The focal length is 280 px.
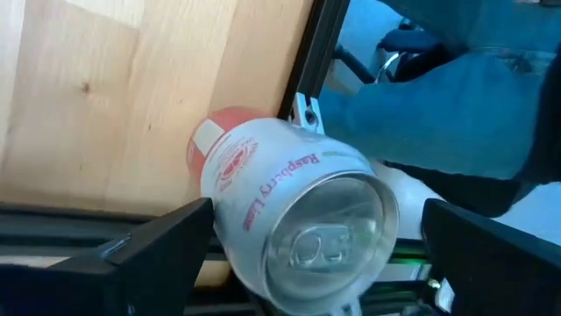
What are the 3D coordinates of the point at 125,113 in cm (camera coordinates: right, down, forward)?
(-9.5, -2.8, 17.0)

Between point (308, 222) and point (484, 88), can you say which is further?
point (484, 88)

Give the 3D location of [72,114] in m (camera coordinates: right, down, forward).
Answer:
(-0.119, -0.026, 0.159)

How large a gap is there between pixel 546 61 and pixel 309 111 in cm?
44.9

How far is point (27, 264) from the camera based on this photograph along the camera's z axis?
16.4cm

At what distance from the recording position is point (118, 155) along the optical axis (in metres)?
0.17

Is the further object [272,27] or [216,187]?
[272,27]

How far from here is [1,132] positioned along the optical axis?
0.15 m

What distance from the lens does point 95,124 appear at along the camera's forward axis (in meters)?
0.17

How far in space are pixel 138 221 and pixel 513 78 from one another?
558mm

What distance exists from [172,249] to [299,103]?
150 mm

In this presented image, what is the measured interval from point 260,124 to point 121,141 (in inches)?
3.95

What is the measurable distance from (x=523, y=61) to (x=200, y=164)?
1.746ft

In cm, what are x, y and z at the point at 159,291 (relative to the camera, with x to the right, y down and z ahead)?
(-3.1, 3.3, 7.2)

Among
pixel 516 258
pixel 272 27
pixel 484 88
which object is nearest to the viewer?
pixel 516 258

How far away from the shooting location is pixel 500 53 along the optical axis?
1.494 feet

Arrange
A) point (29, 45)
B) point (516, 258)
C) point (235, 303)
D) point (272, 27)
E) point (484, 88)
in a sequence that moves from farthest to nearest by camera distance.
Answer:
point (484, 88), point (235, 303), point (272, 27), point (29, 45), point (516, 258)

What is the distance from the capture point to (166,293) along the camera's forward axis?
0.246ft

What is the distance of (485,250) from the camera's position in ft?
0.24

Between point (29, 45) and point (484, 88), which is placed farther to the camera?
point (484, 88)

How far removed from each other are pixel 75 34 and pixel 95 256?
0.14 meters

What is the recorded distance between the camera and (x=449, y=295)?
0.32m

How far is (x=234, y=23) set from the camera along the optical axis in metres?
0.18
